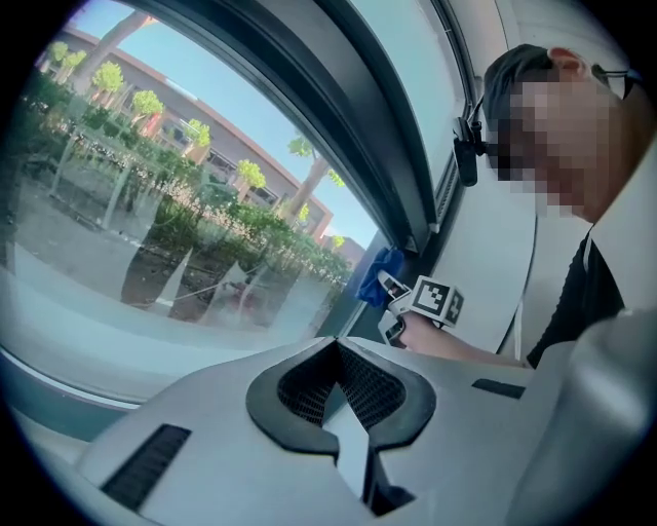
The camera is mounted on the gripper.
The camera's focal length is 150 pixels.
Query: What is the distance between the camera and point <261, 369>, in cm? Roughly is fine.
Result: About 6 cm
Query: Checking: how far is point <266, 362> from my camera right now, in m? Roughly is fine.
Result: About 0.07 m
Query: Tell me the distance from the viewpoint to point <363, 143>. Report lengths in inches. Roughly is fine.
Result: About 6 in
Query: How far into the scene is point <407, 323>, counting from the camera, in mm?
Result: About 261 mm
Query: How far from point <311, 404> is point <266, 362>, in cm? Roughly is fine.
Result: About 4 cm
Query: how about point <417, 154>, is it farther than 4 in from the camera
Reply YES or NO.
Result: YES
